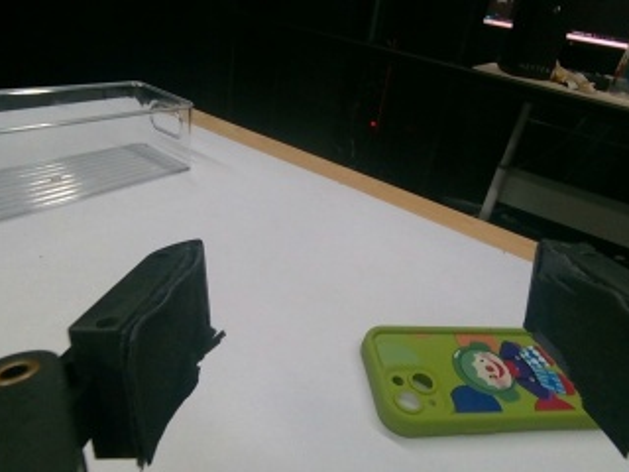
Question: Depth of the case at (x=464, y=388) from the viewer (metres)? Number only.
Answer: 0.248

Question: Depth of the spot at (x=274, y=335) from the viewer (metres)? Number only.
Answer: 0.283

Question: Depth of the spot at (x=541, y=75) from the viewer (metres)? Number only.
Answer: 1.119

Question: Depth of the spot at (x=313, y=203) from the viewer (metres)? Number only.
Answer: 0.458

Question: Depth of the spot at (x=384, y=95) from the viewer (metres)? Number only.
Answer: 2.006

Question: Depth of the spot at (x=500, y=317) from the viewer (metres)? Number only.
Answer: 0.332

